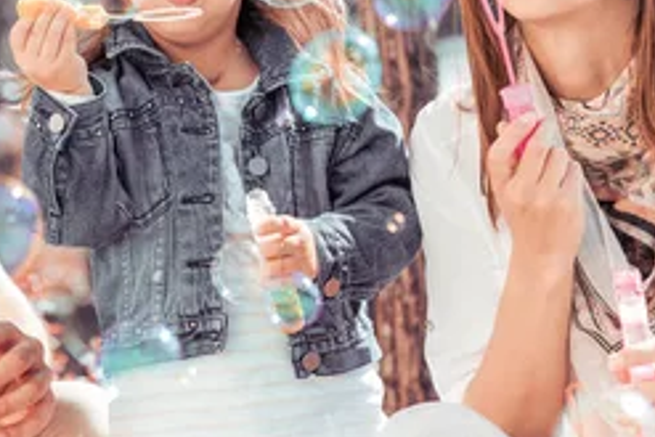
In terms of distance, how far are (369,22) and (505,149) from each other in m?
1.05

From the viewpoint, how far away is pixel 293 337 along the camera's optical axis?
2581 millimetres

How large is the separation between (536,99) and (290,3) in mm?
356

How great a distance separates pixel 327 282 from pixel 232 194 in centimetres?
20

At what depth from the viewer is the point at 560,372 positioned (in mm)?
2467

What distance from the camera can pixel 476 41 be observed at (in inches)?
102

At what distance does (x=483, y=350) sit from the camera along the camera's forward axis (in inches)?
101

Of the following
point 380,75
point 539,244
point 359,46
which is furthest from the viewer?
point 380,75

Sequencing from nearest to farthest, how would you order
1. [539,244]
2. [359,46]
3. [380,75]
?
[539,244] → [359,46] → [380,75]

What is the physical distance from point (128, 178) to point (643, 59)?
0.62 m

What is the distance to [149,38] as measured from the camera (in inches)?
106

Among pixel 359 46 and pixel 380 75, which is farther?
pixel 380 75

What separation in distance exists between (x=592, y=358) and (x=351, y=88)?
0.44 meters

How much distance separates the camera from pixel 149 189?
102 inches

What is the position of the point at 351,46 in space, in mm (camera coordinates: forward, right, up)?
(2837, 31, 225)

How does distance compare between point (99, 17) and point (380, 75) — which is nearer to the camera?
point (99, 17)

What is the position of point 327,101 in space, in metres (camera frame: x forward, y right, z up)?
(2.63, 0.00, 0.14)

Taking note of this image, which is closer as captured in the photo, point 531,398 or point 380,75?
point 531,398

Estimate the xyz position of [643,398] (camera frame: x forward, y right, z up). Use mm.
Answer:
(2193, 313, -179)

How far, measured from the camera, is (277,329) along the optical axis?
8.53ft

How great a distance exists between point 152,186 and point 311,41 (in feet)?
1.05

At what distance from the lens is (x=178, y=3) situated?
104 inches

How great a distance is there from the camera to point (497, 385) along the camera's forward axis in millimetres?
2461
